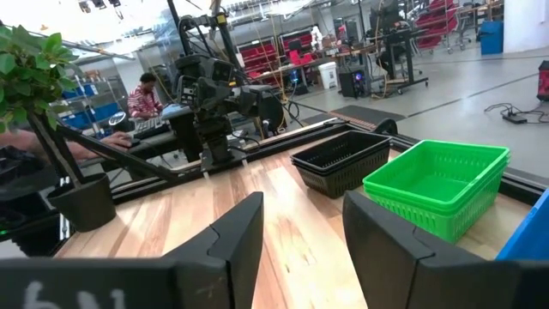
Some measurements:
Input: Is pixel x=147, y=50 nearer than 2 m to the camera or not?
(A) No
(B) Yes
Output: (A)
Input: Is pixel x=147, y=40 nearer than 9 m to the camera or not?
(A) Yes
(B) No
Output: (A)
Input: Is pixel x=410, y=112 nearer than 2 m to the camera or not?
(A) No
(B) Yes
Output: (A)
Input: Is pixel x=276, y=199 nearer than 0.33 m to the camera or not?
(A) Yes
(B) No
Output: (B)
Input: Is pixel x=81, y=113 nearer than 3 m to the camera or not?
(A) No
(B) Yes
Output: (A)
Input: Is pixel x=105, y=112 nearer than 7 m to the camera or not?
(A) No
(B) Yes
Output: (B)
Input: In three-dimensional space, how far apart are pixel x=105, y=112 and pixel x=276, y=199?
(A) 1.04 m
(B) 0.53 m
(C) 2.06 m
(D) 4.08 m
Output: (D)
